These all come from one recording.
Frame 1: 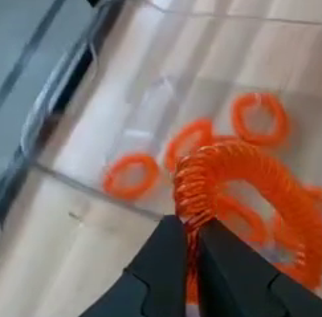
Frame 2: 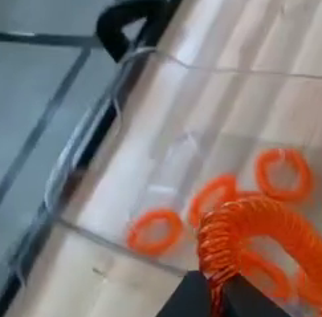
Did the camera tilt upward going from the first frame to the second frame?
yes
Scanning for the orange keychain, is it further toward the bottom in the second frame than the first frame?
yes
